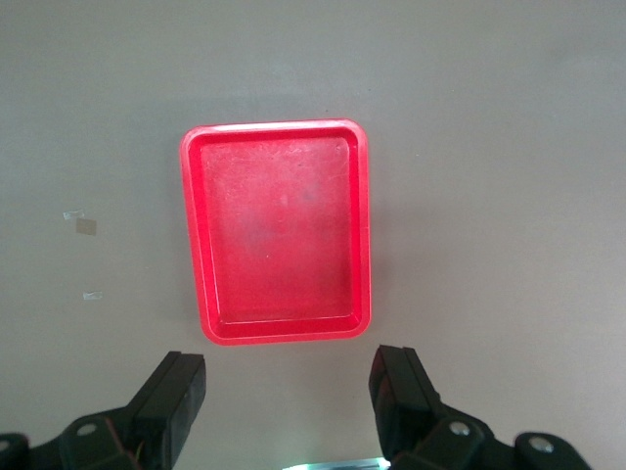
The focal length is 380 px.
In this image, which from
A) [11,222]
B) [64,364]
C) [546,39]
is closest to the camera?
[546,39]

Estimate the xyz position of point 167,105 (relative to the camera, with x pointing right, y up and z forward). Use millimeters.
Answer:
(-211, 188, 539)

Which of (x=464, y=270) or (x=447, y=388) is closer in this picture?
(x=464, y=270)

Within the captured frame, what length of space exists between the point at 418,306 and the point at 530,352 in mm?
220

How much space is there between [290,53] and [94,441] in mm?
529

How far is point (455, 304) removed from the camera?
621mm

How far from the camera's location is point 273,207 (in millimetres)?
574

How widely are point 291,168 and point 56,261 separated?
1.297 feet

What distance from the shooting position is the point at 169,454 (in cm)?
12.5

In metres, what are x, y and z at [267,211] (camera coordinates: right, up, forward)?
(-0.073, 0.039, 0.575)

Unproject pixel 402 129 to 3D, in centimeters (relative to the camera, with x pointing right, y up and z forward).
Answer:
(12.8, 15.7, 55.6)

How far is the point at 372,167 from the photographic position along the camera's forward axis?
0.567 meters

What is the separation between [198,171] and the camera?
55.0 cm

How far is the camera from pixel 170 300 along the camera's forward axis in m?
0.605

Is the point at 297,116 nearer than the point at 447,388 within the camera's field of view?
Yes

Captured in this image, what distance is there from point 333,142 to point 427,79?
0.162 metres

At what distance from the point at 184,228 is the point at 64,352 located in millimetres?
298

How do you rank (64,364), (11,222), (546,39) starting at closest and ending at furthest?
(546,39) → (11,222) → (64,364)

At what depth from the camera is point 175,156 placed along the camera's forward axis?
0.555 meters

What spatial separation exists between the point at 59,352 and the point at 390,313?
0.551 m

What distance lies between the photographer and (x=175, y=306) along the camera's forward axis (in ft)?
1.993

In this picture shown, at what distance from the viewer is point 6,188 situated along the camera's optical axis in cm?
55.7
